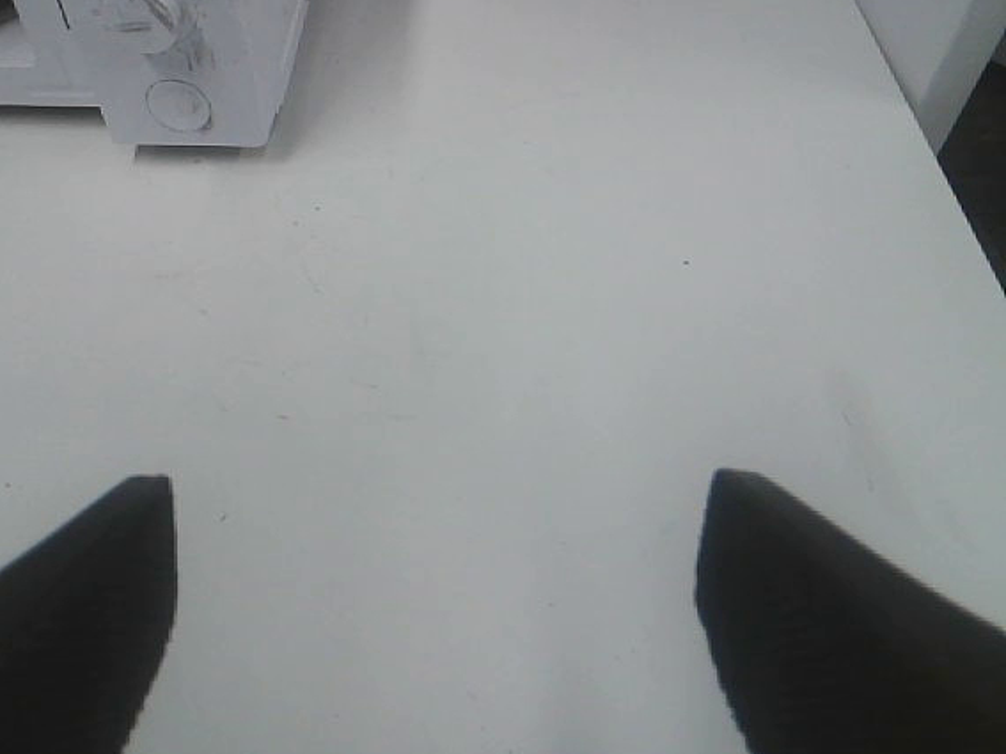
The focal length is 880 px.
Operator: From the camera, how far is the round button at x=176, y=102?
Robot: About 50.0 centimeters.
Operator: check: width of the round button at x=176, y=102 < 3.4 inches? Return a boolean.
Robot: True
